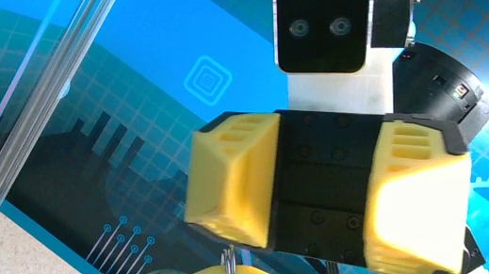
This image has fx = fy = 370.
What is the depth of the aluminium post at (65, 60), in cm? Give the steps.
Physical span: about 5.1 cm
Edge pixels: (53, 54), (77, 67)
Apparent span = sqrt((77 - 53)^2 + (67 - 54)^2) = 27 px
Distance = focal length * physical span / apparent span = 370 * 5.1 / 27 = 69.9 cm
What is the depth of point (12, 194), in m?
0.81
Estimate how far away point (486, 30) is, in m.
0.59
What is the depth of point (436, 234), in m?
0.10
